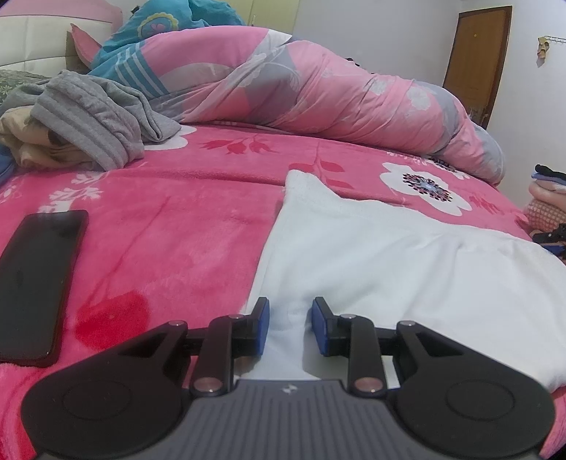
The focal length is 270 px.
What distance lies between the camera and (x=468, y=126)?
2.707 ft

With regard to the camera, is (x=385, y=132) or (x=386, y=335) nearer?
(x=386, y=335)

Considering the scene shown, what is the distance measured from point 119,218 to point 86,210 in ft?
0.15

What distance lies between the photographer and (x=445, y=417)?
41 mm

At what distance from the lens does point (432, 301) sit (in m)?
0.18

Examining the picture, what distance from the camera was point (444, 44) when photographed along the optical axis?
197.4 cm

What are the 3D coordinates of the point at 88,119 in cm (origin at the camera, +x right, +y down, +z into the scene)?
(-25.3, -14.7, 26.7)

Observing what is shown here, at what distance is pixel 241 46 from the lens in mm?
531

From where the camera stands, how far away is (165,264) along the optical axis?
181 millimetres

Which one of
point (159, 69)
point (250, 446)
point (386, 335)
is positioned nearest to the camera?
point (250, 446)

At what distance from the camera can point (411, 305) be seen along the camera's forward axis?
0.17 metres

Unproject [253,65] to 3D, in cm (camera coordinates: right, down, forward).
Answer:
(-6.8, -37.2, 53.3)

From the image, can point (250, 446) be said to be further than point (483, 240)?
No

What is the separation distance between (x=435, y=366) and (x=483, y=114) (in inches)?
96.34

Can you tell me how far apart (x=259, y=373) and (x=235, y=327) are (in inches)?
1.39

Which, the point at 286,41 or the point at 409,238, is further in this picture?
the point at 286,41

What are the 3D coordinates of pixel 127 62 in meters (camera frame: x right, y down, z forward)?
(-0.360, -0.392, 0.466)

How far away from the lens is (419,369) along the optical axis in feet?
0.20

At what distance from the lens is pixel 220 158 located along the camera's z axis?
0.42 metres

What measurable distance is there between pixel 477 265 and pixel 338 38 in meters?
2.60

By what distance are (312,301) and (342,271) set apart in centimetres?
4.5

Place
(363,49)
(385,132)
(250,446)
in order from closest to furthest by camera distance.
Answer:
(250,446)
(385,132)
(363,49)

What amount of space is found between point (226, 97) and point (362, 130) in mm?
356
